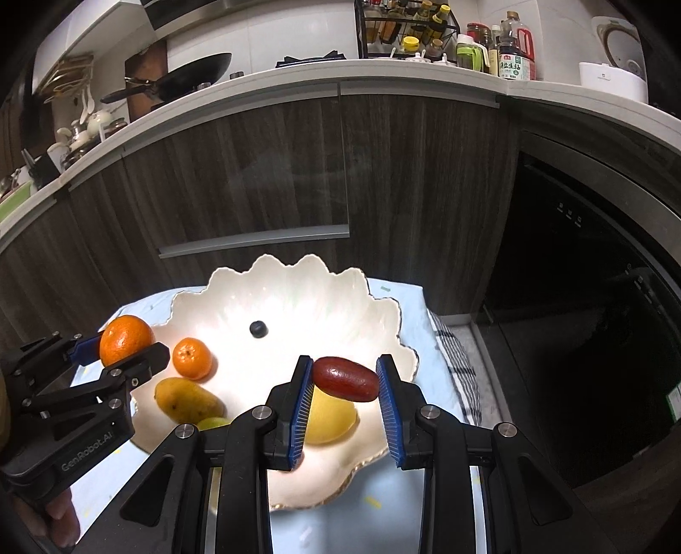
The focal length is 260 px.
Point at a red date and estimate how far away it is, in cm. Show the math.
Location: (346, 378)
Edge pixels: (341, 399), (350, 360)
Size in pixels = sqrt((350 - 341)^2 + (399 - 360)^2) = 40 px
True size ≈ 1.8 cm
Distance = focal length * true size / size in pixels = 260 * 1.8 / 40 = 11.7 cm
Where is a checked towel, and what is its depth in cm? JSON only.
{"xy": [458, 362], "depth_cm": 26.3}
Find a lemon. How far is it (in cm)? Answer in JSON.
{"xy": [330, 420], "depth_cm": 18.1}
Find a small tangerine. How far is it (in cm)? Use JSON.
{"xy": [193, 358], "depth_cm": 23.8}
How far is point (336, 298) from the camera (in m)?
0.290
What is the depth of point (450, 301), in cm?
78.6
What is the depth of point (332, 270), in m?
0.704
